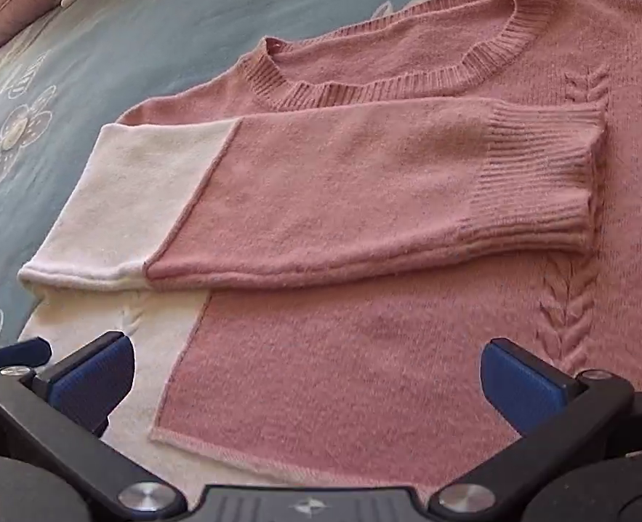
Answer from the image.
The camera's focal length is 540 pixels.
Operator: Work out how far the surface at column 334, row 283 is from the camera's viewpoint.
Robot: 24.3 centimetres
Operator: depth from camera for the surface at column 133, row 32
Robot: 57.2 centimetres
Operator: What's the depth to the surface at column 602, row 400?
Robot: 8.4 centimetres
